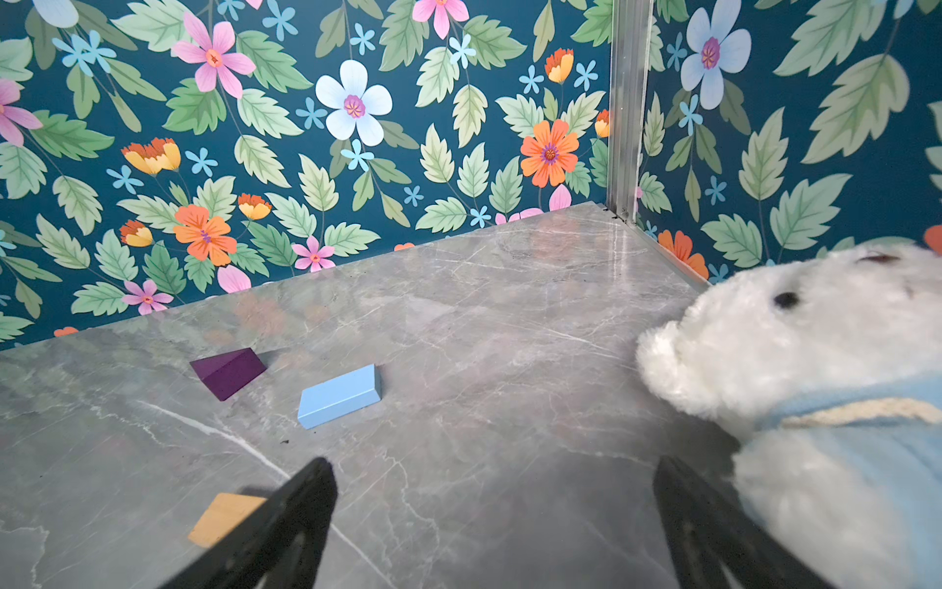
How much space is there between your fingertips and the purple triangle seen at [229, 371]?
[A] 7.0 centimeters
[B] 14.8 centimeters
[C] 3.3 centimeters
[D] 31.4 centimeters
D
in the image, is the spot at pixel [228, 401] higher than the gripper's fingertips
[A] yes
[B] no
A
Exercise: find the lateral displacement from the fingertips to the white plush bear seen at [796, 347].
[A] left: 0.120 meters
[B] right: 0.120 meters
B
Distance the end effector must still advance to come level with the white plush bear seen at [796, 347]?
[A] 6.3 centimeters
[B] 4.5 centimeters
B
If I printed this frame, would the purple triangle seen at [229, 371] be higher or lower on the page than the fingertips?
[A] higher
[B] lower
A
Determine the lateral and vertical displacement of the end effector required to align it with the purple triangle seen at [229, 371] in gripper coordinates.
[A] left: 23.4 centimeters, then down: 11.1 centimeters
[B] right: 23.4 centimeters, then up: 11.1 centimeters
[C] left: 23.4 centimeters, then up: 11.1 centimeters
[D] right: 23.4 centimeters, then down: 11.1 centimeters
A
